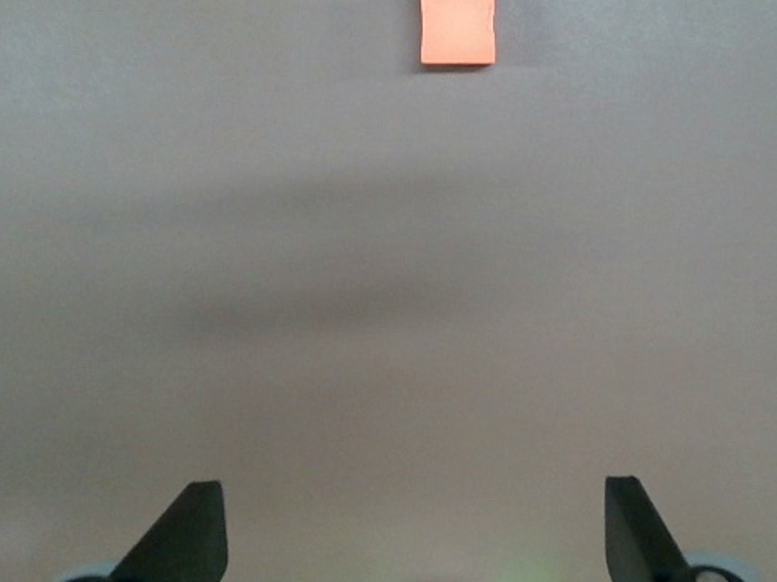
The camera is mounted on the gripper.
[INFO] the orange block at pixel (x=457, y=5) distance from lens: 52.8 cm
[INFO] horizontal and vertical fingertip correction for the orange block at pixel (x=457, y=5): right: 1.3 cm, then up: 21.7 cm
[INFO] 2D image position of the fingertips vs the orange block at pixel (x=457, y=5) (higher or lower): lower
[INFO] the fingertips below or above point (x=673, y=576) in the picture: above
